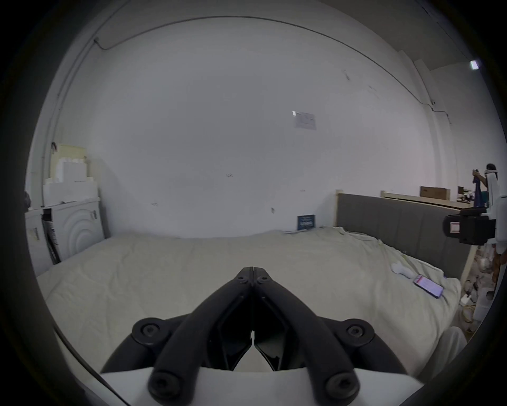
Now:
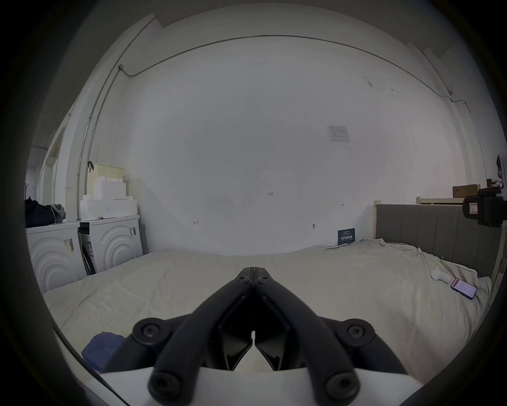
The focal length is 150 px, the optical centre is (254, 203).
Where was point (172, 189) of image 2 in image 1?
[132, 169]
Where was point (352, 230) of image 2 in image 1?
[312, 216]
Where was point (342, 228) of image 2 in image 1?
[301, 214]
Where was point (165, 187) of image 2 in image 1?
[125, 167]
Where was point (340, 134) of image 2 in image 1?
[308, 122]
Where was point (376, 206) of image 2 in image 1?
[338, 195]
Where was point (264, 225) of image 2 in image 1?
[222, 208]
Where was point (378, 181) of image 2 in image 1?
[342, 171]
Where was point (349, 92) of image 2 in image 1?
[324, 83]
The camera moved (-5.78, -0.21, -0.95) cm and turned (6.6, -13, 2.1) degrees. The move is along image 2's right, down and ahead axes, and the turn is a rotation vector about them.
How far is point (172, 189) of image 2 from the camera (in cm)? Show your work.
Match in image 1: (132, 169)
Lens distortion: too large to triangulate
Depth ≈ 123.4 cm
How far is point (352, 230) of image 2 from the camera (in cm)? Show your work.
Match in image 1: (312, 216)
Lens distortion: too large to triangulate
Depth ≈ 111.0 cm
